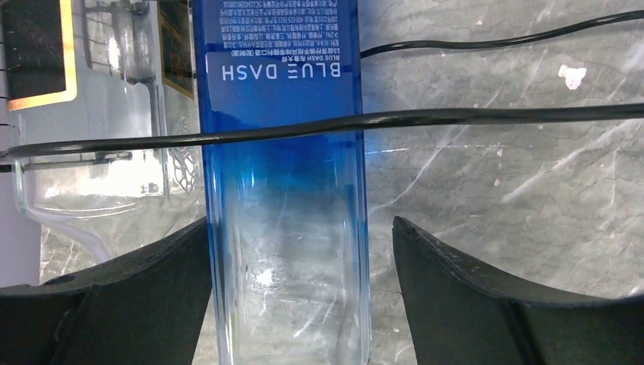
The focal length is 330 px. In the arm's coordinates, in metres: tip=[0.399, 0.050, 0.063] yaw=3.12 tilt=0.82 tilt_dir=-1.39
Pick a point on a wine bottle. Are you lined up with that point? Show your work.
Wine bottle: pixel (285, 190)
Where the gripper would land, going straight down: (307, 223)
Error right in the image ≈ -0.001 m
Error up in the image ≈ 0.018 m
Image right, in the arm's axes = (cos(yaw), sin(yaw)) = (cos(3.12), sin(3.12)) = (-1.000, 0.022)
Image up, in the arm's axes = (-sin(yaw), cos(yaw)) = (-0.022, -1.000)
Move = error right × image right + error up × image up = -0.001 × (-1.000, 0.022) + 0.018 × (-0.022, -1.000) = (0.001, -0.018) m
Target = tip + move = (0.399, 0.050) + (0.001, -0.018) = (0.400, 0.032) m
Length of the move = √(0.001² + (-0.018)²) = 0.018 m
Lined up (within 0.02 m)? 0.018 < 0.02, so yes
